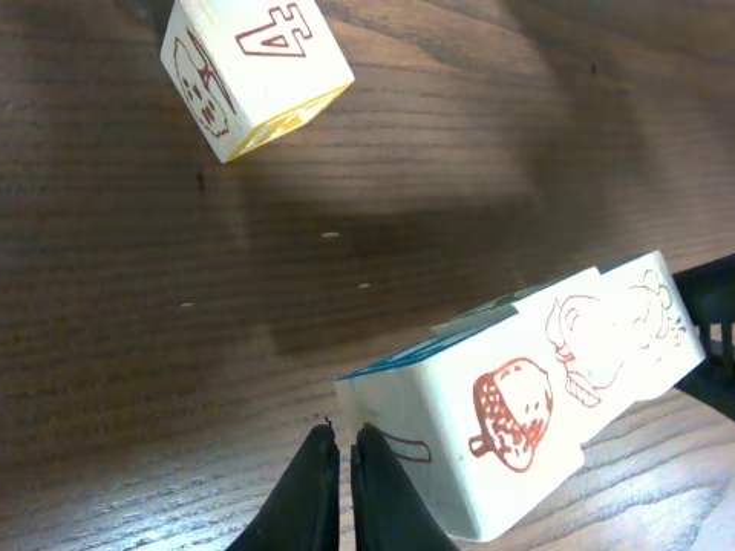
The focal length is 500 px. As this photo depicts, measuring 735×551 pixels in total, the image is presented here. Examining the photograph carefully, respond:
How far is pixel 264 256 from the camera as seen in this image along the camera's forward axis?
133mm

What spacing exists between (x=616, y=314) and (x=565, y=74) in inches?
4.95

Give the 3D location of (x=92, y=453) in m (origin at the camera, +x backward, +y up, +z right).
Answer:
(-0.108, -0.040, -0.062)

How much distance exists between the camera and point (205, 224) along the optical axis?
0.412ft

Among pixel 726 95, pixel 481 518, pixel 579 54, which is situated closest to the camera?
pixel 481 518

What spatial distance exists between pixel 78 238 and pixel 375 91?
9.6cm

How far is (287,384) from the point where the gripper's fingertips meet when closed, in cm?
4.2

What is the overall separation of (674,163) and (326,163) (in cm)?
18.2

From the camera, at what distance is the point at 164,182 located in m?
0.122

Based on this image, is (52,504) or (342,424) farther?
(342,424)

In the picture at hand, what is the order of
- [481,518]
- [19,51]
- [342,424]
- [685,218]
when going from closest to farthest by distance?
1. [481,518]
2. [19,51]
3. [342,424]
4. [685,218]

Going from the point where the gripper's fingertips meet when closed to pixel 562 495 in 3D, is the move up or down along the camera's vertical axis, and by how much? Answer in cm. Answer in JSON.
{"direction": "down", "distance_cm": 4.5}

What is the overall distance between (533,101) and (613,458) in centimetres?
14.1

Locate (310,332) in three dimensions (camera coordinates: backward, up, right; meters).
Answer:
(-0.137, -0.016, -0.016)

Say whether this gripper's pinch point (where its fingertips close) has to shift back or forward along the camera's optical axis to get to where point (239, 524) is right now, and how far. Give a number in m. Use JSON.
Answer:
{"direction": "forward", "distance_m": 0.028}

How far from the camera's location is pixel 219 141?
0.121 m

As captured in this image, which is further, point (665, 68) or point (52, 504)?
point (665, 68)

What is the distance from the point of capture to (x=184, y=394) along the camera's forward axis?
0.392 ft

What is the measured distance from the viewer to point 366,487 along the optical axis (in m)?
0.069

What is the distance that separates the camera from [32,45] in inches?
4.31

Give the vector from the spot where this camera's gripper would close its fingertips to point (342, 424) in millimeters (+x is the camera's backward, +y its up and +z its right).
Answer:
(-44, -8, -2)

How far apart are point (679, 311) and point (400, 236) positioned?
0.255ft

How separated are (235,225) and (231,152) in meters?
0.020

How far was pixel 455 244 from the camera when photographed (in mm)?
166

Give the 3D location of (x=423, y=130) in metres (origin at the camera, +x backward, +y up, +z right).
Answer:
(-0.164, 0.047, 0.018)

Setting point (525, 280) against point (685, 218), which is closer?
point (525, 280)

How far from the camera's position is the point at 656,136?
0.759ft
